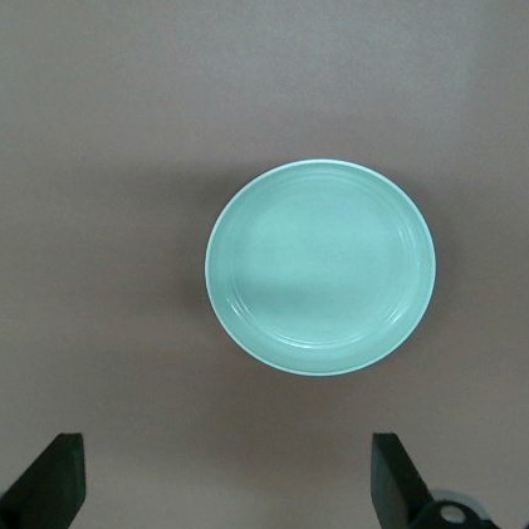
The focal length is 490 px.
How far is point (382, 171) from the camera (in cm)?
41.7
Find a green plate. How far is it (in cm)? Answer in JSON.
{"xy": [322, 253], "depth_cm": 43.7}
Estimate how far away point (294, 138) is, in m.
0.41
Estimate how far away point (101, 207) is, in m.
0.44
